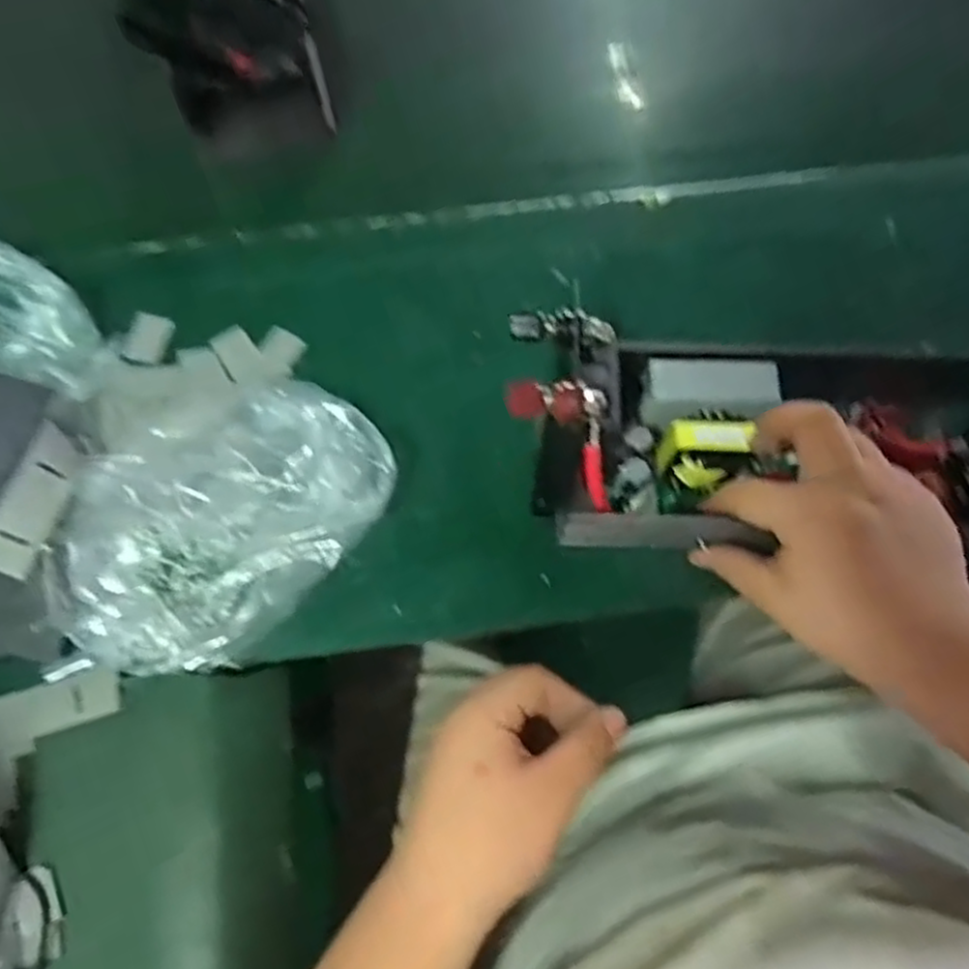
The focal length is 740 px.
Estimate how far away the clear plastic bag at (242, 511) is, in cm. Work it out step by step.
Endpoints: (80, 651), (336, 397)
Real size ≈ 20.0 cm
Size in pixels = √((336 - 80)² + (651 - 397)²) = 361 px
Distance = focal length × real size / size in pixels = 740 × 20.0 / 361 = 41.0 cm
